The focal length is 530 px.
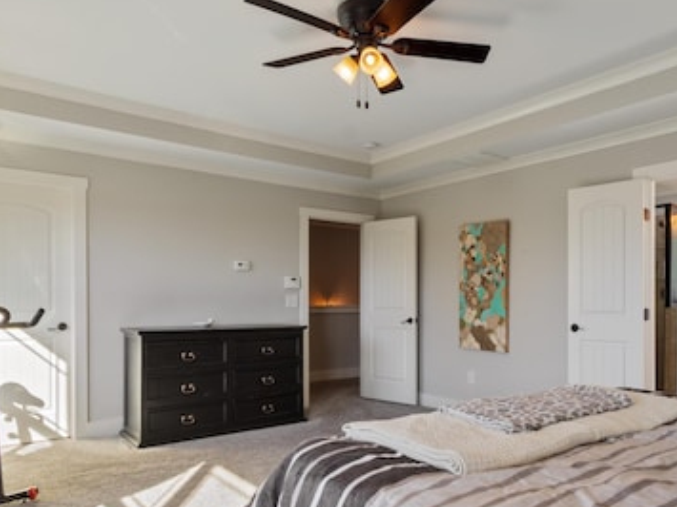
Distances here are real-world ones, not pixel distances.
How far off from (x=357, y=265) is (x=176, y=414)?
13.2ft

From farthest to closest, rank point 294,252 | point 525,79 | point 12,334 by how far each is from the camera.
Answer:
1. point 294,252
2. point 12,334
3. point 525,79

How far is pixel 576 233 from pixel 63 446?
13.6ft

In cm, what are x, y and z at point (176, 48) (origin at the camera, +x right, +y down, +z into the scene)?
(-89, -116, 334)

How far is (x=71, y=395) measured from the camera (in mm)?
4343

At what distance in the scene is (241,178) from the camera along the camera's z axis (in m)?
5.23

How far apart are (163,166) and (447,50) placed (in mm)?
3028

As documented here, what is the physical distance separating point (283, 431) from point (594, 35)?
11.8 ft

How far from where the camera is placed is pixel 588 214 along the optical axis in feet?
12.7

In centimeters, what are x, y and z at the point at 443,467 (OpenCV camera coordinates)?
(27, 54, 126)

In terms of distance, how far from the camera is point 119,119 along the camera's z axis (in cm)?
426

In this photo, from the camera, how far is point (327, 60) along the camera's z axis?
3390 mm

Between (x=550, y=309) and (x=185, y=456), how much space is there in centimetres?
301

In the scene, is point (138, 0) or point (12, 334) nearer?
point (138, 0)

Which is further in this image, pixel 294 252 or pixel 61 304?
pixel 294 252

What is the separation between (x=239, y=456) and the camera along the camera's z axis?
12.1 ft

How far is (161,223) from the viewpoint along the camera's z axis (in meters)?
4.82

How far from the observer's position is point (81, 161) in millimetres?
4561

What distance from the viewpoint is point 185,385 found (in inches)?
167

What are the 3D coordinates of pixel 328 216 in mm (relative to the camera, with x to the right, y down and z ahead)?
(-55, -373, 5727)

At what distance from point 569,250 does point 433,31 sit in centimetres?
203

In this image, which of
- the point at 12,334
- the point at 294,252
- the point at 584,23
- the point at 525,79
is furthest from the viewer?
the point at 294,252

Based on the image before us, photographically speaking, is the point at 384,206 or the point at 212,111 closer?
the point at 212,111
